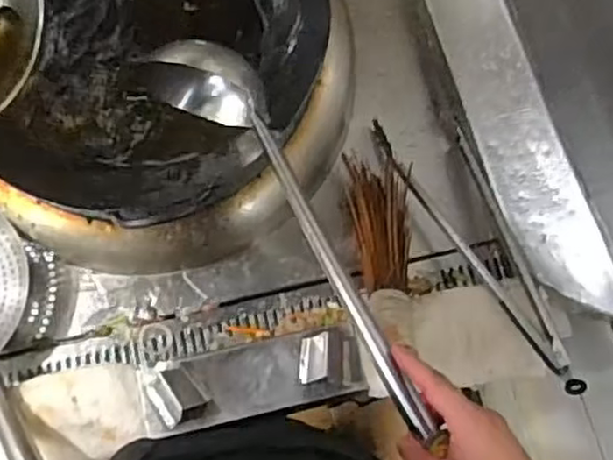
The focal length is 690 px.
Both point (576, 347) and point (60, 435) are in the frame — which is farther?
point (576, 347)

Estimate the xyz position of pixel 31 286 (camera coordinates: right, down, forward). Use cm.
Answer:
(-33.5, 6.9, 84.2)

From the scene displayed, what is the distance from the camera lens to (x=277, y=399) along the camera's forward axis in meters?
0.756

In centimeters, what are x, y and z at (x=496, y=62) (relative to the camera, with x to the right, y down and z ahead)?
(23.6, -20.8, 85.7)

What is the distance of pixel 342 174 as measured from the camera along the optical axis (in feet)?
2.829

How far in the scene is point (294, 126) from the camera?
819 mm

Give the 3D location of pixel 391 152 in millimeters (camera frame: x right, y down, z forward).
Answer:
(106, -96, 864)

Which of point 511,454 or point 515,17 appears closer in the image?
point 511,454

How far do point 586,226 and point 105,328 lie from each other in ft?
1.907

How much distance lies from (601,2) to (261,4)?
0.371m

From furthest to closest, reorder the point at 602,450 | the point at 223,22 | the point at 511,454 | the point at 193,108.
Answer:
the point at 602,450 → the point at 223,22 → the point at 193,108 → the point at 511,454

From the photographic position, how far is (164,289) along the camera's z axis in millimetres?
857

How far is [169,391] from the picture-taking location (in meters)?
0.722

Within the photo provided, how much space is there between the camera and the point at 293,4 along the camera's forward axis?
2.417 feet

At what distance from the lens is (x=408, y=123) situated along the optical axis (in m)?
0.924

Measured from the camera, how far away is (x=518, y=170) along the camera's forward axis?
828 millimetres

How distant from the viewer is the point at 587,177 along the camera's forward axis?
0.773 metres

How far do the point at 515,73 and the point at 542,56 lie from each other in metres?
0.040

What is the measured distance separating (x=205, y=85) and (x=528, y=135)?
0.391 metres

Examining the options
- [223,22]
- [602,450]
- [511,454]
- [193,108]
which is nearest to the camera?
[511,454]

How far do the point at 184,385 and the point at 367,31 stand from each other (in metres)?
0.520

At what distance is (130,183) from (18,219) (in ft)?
0.500

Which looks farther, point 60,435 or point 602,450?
point 602,450
